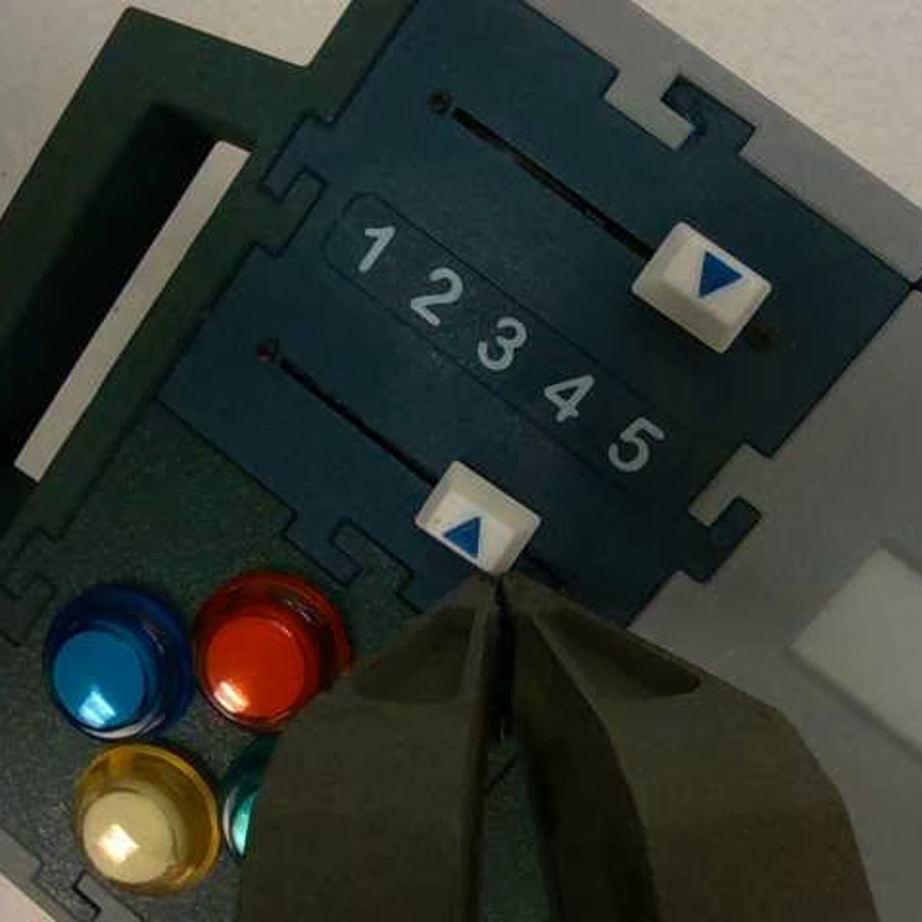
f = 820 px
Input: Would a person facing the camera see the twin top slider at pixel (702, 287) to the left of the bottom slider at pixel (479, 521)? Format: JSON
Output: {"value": "yes"}
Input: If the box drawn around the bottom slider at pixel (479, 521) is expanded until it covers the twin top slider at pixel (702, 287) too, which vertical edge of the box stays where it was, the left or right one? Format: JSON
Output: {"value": "left"}
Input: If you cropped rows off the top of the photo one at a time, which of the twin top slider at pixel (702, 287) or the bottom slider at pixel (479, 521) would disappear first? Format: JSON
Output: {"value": "the twin top slider"}
